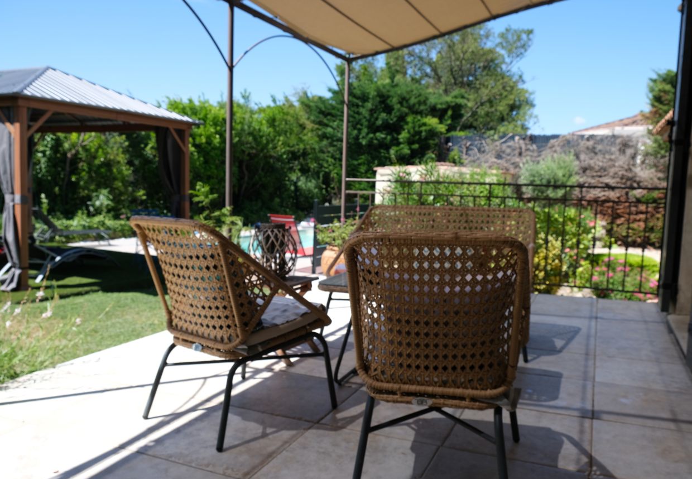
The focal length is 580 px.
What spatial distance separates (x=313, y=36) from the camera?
5630 mm

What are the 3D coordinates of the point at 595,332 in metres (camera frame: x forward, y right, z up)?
(4.07, 1.75, -0.65)

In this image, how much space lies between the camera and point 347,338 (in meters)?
3.13

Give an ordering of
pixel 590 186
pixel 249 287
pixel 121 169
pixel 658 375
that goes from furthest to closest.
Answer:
pixel 121 169, pixel 590 186, pixel 658 375, pixel 249 287

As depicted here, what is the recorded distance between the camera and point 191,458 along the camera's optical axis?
2078mm

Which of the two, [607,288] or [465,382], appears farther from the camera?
[607,288]

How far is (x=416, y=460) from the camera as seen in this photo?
82.4 inches

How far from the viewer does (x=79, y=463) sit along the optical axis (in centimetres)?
201

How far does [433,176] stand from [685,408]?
19.5ft

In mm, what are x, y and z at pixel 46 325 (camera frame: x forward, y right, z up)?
(4580, -2395, -684)

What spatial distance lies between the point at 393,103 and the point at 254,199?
23.4 feet

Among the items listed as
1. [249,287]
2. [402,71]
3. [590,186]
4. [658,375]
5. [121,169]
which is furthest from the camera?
[402,71]

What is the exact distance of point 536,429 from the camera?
7.83 ft

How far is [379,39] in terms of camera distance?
5785 millimetres

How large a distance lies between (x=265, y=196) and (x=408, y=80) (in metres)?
10.8

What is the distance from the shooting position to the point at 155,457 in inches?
81.7

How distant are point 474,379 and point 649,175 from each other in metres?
14.7

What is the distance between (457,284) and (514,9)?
14.8 feet

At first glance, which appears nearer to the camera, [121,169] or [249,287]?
[249,287]

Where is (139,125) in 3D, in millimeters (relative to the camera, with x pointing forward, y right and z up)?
(9490, -3402, 1873)

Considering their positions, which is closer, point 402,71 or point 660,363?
point 660,363

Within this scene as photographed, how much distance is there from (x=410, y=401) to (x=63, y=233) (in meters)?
8.61

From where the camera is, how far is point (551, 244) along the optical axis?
683 centimetres
